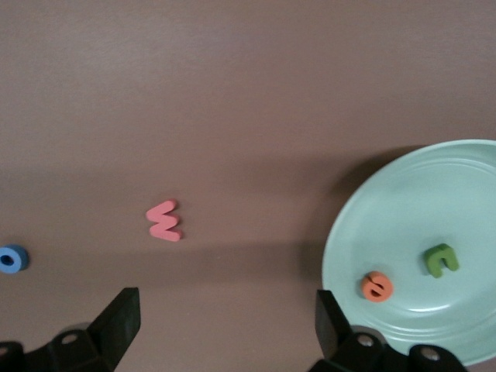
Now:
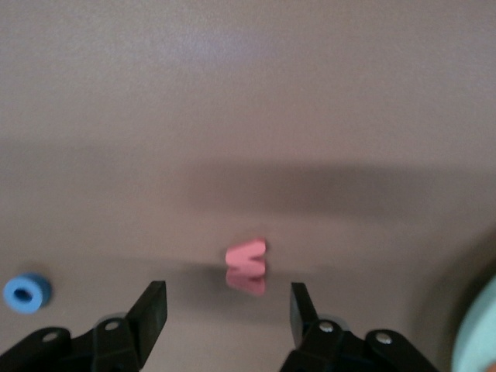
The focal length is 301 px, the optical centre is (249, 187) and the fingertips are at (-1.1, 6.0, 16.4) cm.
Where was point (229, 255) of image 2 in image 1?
[148, 212]
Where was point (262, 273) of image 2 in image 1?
[175, 225]
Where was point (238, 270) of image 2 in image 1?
[157, 223]
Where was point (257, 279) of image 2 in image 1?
[172, 229]
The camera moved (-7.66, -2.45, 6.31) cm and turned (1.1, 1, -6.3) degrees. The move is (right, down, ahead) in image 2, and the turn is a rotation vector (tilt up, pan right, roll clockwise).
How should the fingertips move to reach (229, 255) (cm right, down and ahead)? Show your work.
Same point in image 1: (148, 212)
Lens distortion: small
With the camera's turn undone = (148, 212) rotated by (-1.1, -1, 6.3) degrees = (140, 206)
Disparity in x = 140 - 229 = -89 px
Pixels from centre = 140 - 249 = -109 px
Depth = (focal length * move right - pixels from centre * move ahead) / disparity = (301 * (-7.66) - (-109) * 6.31) / (-89) = (-2305.66 - (-687.79)) / (-89) = -1617.87 / (-89) = 18.2 cm
Right of the camera = (x - centre x) * depth / focal length = (229 - 249) * 18.2 / 301 = -1.2 cm
Down from the camera = (y - centre y) * depth / focal length = (255 - 187) * 18.2 / 301 = 4.1 cm
Offset = (right, down, depth) - fingertips = (-1.2, 4.1, 18.2) - (-1.1, 6.0, 16.4) = (-0.1, -1.9, 1.8) cm
Between the fingers? no
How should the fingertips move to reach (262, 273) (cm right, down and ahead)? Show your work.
Same point in image 1: (175, 225)
Lens distortion: small
With the camera's turn undone = (175, 225) rotated by (-1.1, -1, 6.3) degrees = (165, 222)
Disparity in x = 165 - 262 = -97 px
Pixels from centre = 165 - 249 = -84 px
Depth = (focal length * move right - pixels from centre * move ahead) / disparity = (301 * (-7.66) - (-84) * 6.31) / (-97) = (-2305.66 - (-530.04)) / (-97) = -1775.62 / (-97) = 18.3 cm
Right of the camera = (x - centre x) * depth / focal length = (262 - 249) * 18.3 / 301 = 0.8 cm
Down from the camera = (y - centre y) * depth / focal length = (273 - 187) * 18.3 / 301 = 5.2 cm
Offset = (right, down, depth) - fingertips = (0.8, 5.2, 18.3) - (-1.1, 6.0, 16.4) = (1.9, -0.8, 1.9) cm
Between the fingers? no
